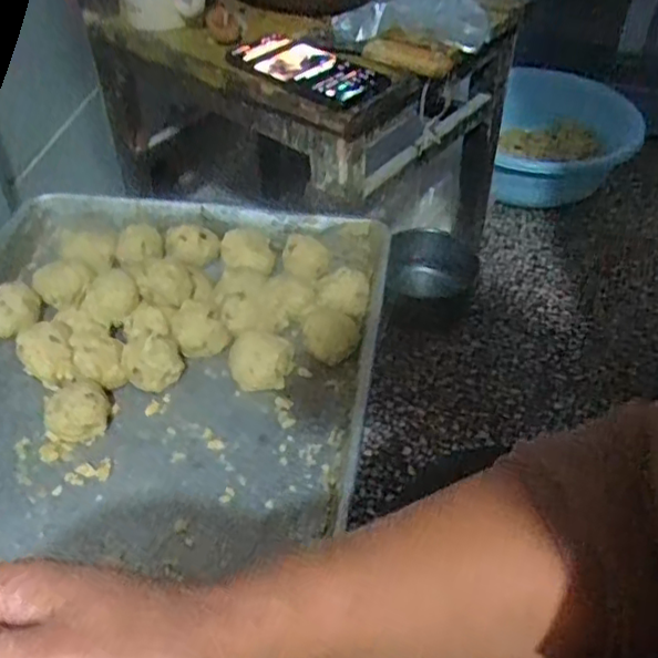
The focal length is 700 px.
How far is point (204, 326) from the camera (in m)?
0.607
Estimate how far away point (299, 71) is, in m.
0.690
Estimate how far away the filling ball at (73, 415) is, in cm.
57.0
